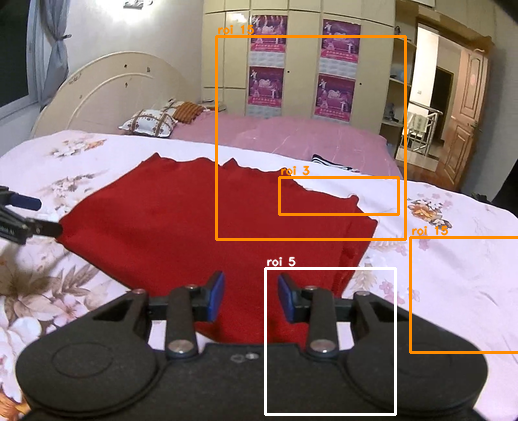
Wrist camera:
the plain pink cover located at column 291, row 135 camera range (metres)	1.37
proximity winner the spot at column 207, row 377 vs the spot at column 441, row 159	spot at column 207, row 377
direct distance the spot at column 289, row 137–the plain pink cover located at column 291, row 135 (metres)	0.03
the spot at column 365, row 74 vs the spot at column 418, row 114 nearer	spot at column 365, row 74
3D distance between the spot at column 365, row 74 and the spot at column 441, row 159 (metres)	1.69
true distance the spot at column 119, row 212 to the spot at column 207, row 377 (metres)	0.31
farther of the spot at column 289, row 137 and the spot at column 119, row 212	spot at column 289, row 137
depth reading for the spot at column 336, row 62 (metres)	1.90
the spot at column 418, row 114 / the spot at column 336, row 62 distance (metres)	2.52
